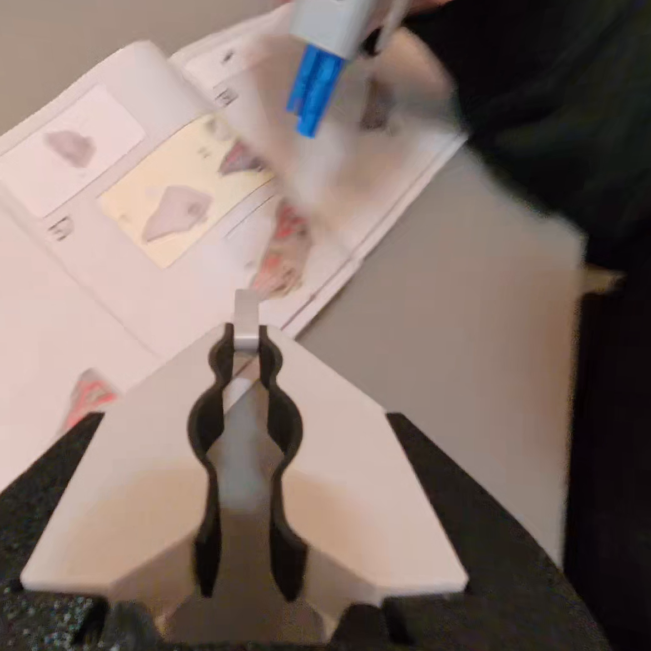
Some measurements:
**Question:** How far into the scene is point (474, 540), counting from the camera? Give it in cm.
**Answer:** approx. 7.2 cm

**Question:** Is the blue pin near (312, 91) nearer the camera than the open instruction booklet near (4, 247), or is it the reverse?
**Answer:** the blue pin

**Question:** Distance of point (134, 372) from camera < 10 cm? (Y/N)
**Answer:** N

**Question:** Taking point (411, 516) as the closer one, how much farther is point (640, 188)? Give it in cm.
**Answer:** approx. 24.2 cm

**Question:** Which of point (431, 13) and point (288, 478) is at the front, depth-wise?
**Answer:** point (288, 478)

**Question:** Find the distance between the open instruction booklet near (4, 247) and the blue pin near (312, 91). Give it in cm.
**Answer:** approx. 11.5 cm

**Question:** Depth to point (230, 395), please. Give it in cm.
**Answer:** approx. 16.3 cm

